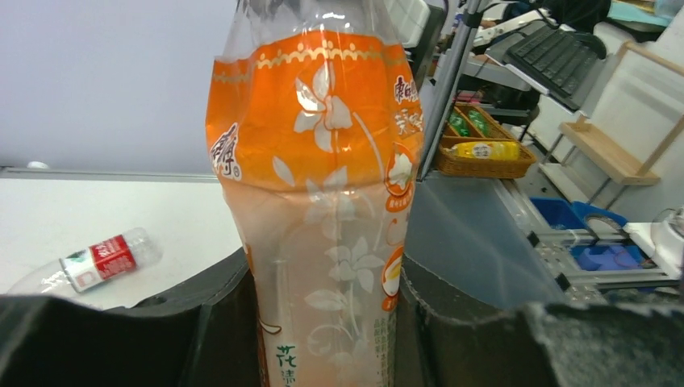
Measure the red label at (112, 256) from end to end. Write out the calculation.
Real size ~ 6.1 cm
Edges: (105, 240), (119, 273)
Size in the image = sqrt((119 - 105)**2 + (273 - 240)**2) = 36 px
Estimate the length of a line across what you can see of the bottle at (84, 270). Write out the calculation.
Real size ~ 6.1 cm
Edges: (77, 252), (91, 287)
Size in the image = sqrt((91 - 77)**2 + (287 - 252)**2) = 38 px
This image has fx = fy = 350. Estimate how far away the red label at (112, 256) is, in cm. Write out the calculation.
Distance = focal length * real size / size in the image = 350 * 6.1 / 36 = 59.3 cm
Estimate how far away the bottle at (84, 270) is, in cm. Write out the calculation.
Distance = focal length * real size / size in the image = 350 * 6.1 / 38 = 56.2 cm
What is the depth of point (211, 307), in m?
0.070
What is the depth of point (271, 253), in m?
0.074
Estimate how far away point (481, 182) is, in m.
0.963
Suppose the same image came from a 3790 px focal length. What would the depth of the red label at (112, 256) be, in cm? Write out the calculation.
Distance = focal length * real size / size in the image = 3790 * 6.1 / 36 = 642.2 cm
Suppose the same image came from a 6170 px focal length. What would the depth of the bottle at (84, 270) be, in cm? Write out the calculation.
Distance = focal length * real size / size in the image = 6170 * 6.1 / 38 = 990.4 cm
